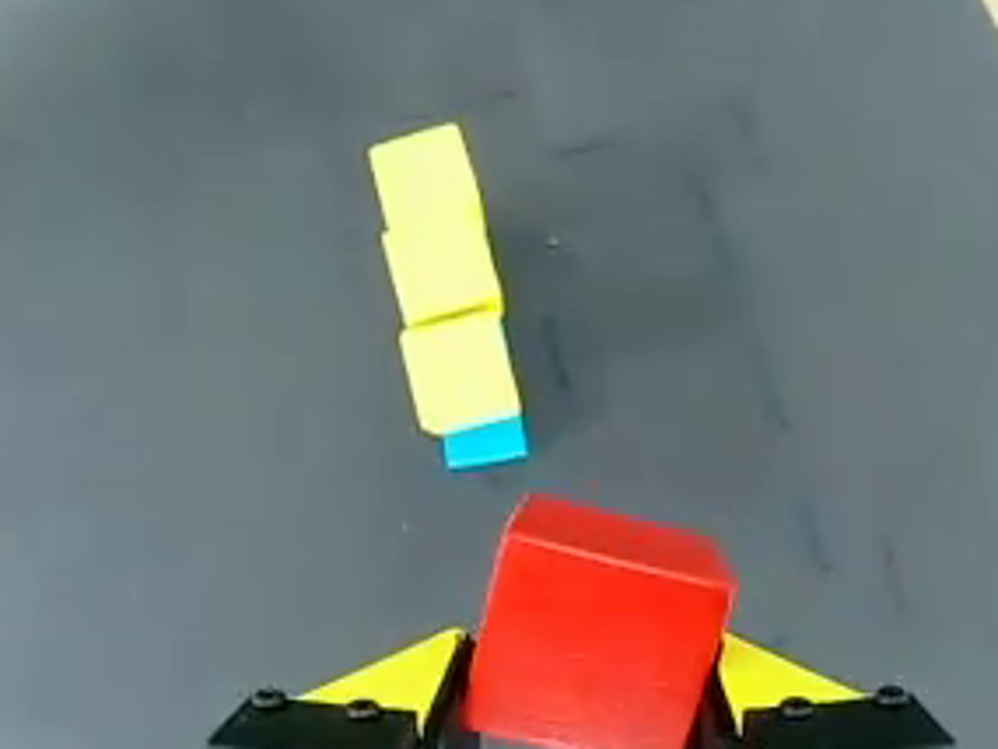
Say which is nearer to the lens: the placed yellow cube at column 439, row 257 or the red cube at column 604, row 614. red cube
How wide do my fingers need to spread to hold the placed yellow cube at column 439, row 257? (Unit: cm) 3.1
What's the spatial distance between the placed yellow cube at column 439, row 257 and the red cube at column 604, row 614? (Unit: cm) 15.1
